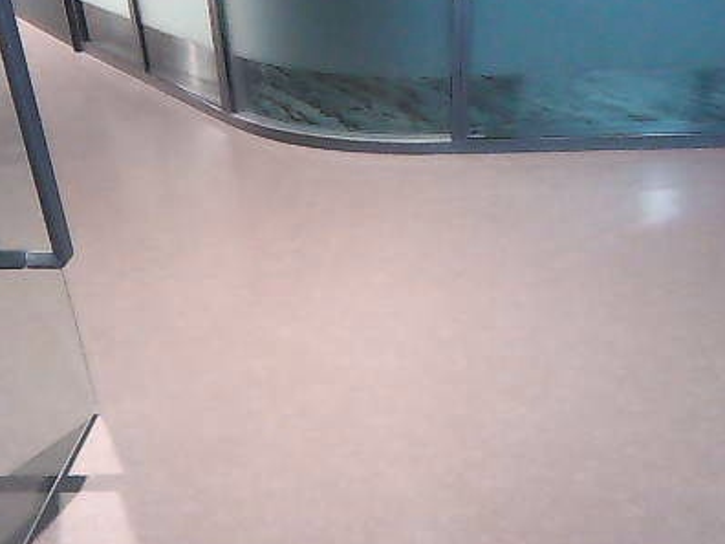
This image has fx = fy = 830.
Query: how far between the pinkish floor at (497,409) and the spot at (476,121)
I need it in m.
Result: 1.30 meters.
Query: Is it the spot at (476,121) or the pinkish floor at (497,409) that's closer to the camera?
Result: The pinkish floor at (497,409).
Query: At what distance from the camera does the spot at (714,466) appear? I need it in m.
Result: 1.37 meters.
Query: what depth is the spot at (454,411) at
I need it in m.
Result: 1.53 meters.
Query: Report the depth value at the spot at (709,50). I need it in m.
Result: 2.40 meters.
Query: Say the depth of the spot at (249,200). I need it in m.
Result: 2.39 meters.
